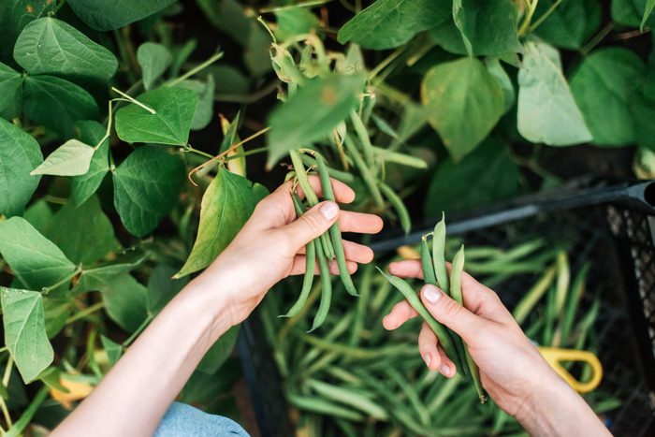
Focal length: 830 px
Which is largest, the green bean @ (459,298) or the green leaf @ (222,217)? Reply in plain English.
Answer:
Going with the green bean.
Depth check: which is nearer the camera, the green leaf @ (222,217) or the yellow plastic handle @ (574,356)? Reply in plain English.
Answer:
It's the green leaf.
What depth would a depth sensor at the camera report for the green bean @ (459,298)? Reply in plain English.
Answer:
It's about 64.1 centimeters away.
